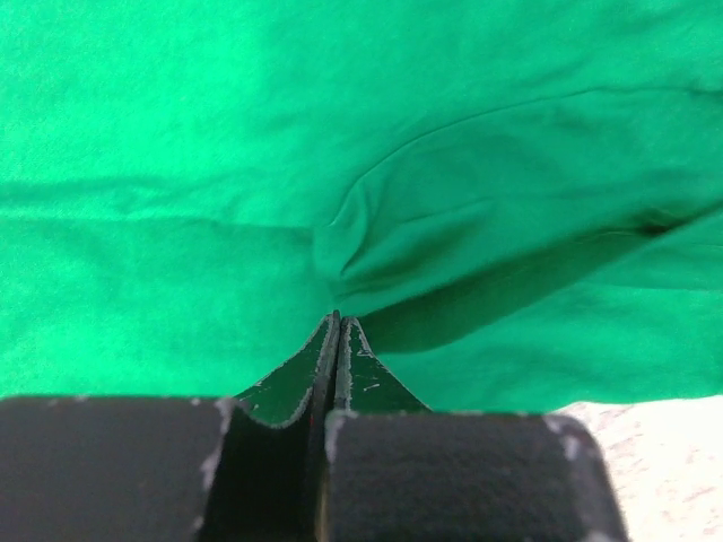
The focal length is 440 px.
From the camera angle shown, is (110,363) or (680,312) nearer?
(110,363)

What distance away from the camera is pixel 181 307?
0.17m

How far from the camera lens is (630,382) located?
209 millimetres

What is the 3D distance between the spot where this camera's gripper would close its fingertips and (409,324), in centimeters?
4.6

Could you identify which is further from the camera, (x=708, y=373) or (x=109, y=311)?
(x=708, y=373)

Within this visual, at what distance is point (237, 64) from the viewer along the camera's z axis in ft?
0.48

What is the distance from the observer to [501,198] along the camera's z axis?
0.575 feet

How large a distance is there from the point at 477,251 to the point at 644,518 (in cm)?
20.2

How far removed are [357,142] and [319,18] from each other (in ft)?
0.14

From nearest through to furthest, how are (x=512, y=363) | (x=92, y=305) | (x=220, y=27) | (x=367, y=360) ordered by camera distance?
1. (x=367, y=360)
2. (x=220, y=27)
3. (x=92, y=305)
4. (x=512, y=363)

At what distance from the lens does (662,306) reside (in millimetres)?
202

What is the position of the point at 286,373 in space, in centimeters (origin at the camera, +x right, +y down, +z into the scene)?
(-1.6, 2.1, 9.4)

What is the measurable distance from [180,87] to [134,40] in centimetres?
2.0

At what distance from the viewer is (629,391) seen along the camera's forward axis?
211 mm

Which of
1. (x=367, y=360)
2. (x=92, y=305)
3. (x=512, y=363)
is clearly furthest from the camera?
(x=512, y=363)

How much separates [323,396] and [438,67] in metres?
0.13

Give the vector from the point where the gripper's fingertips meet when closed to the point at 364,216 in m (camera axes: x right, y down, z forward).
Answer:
(0.008, -0.039, 0.013)

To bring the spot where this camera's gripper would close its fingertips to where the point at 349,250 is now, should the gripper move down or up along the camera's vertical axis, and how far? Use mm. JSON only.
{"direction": "up", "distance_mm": 27}

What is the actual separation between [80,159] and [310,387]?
122 millimetres

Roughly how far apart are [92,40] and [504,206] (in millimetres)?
156

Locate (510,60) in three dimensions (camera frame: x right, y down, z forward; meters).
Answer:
(0.055, -0.078, 0.159)

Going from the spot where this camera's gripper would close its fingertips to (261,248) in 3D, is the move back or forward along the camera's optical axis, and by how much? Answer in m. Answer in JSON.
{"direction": "forward", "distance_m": 0.021}

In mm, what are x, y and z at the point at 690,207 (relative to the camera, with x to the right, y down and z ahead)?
(143, -29, 189)

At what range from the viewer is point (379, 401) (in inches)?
3.12

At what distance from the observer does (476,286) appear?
18.8 centimetres

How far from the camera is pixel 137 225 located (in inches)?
6.35
